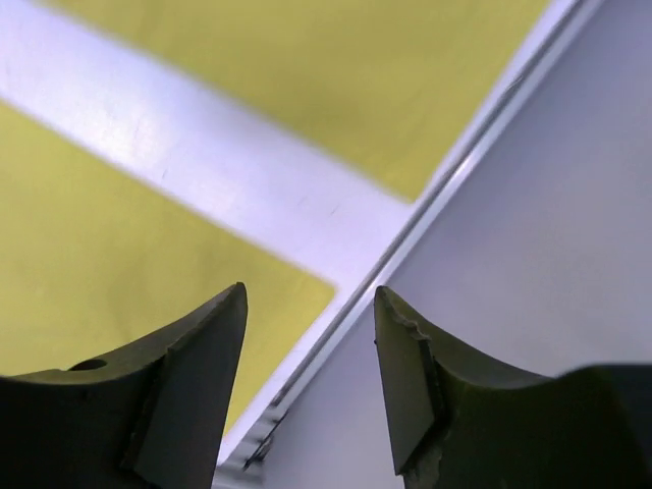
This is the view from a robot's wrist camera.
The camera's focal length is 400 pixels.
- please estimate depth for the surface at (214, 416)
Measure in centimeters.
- ~10.4 centimeters
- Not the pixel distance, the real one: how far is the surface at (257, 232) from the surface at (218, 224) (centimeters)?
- ~2.7 centimeters
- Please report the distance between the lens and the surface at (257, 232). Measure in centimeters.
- ~27.9 centimeters
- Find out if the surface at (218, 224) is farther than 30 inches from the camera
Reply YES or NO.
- NO
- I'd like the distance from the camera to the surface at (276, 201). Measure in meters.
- ~0.272 meters
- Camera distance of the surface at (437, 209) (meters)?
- ~0.308 meters
